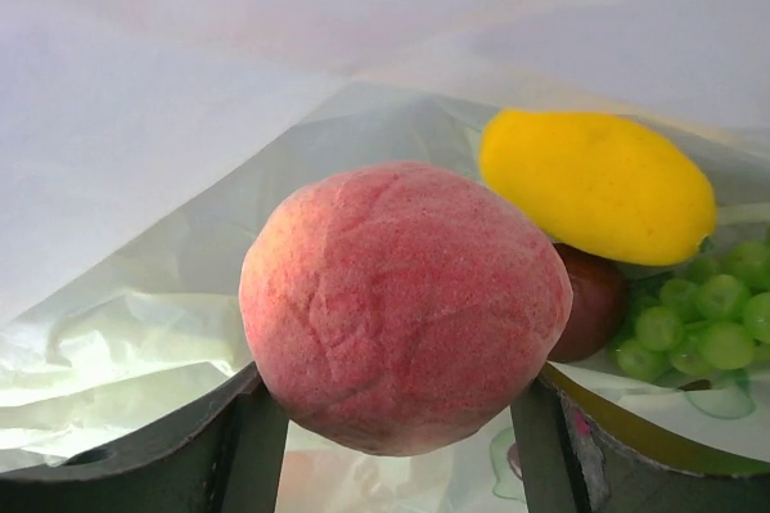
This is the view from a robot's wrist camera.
distance, fingertips to the yellow mango ... 118 mm
